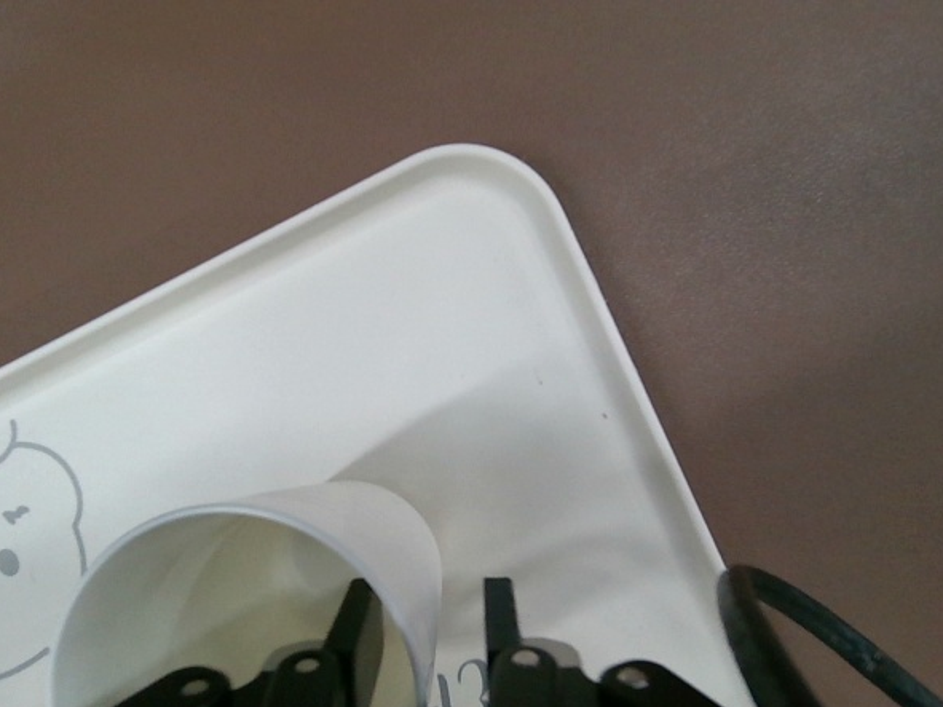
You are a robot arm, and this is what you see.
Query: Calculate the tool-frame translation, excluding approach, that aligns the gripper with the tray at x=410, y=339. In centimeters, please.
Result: left by 0.8 centimetres and up by 7.0 centimetres
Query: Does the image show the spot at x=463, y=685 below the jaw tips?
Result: yep
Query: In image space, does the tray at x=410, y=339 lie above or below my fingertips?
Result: above
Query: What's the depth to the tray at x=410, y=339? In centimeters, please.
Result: 19.7 centimetres
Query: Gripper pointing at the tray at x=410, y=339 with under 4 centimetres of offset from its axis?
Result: nope
